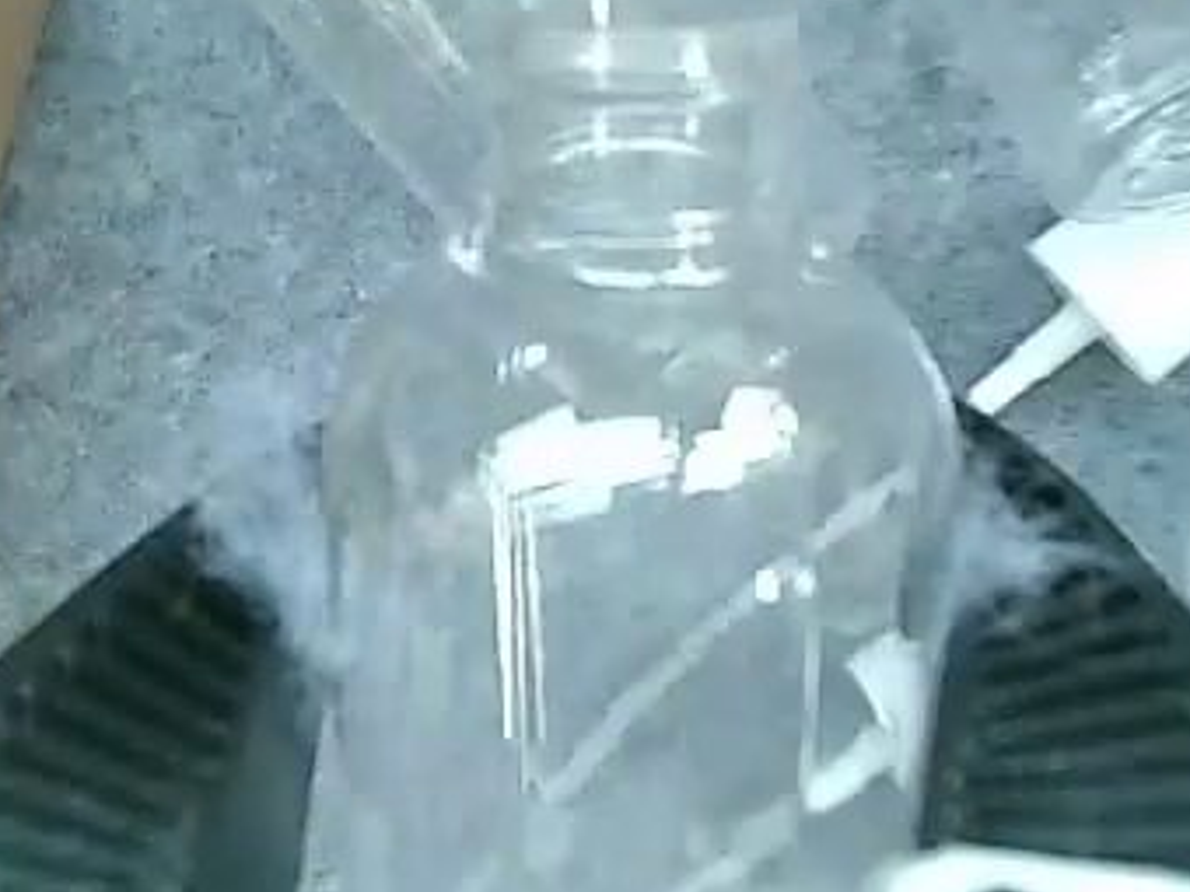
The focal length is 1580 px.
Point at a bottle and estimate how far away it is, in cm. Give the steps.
Location: (582, 687)
Edge pixels: (334, 521), (922, 521)
Apparent size = 922 - 334 = 588 px
Actual size ≈ 4.2 cm
Depth = focal length × actual size / apparent size = 1580 × 4.2 / 588 = 11.3 cm
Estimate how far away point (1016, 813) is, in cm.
9.1
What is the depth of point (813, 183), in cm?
20.8
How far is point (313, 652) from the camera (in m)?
0.12
